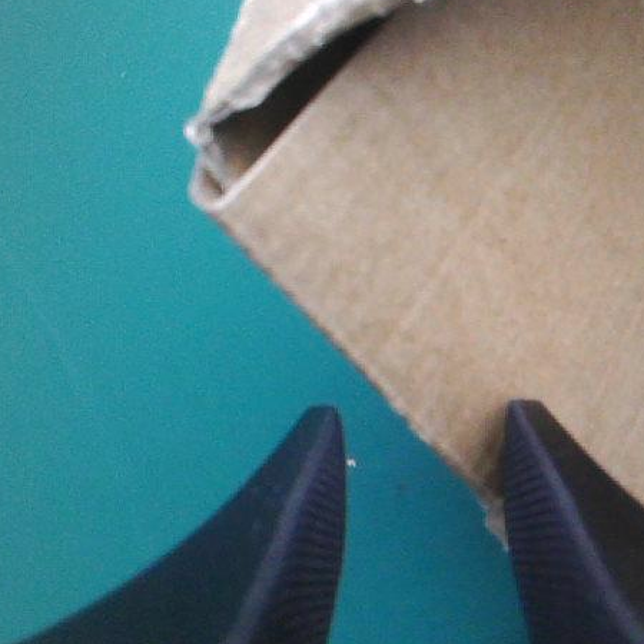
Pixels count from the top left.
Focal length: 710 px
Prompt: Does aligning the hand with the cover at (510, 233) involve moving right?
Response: Yes.

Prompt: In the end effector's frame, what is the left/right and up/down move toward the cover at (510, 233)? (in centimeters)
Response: 1.6 cm to the right and 3.1 cm up.

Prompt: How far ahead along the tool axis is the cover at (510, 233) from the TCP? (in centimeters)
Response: 2.8 cm.

